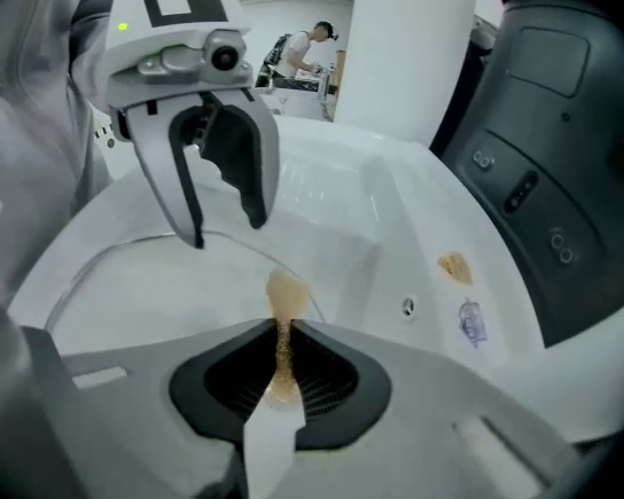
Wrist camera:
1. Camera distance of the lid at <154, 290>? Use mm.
181
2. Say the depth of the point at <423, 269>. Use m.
0.157
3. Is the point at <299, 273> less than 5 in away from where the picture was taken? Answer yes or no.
No
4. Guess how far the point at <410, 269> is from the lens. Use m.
0.174
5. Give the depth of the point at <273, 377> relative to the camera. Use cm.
9.5
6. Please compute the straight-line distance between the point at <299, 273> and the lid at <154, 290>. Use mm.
216
